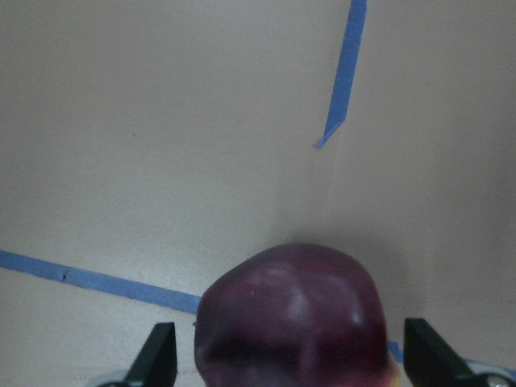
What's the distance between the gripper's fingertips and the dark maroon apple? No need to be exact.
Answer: 0.01 m.
